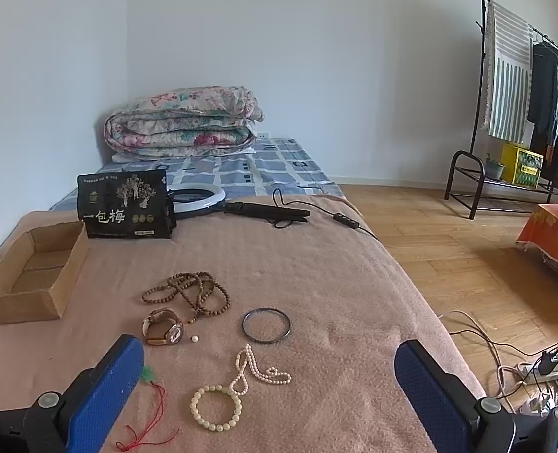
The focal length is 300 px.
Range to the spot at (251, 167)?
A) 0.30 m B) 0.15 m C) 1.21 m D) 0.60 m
C)
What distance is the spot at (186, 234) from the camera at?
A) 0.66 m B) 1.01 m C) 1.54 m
A)
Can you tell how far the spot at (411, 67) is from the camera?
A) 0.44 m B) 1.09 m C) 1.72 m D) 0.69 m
C)
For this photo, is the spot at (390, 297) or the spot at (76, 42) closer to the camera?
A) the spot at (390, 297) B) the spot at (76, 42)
A)
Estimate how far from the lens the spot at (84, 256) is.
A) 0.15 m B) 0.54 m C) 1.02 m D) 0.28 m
B)
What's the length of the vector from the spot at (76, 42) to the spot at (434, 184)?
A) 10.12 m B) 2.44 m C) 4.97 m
B)
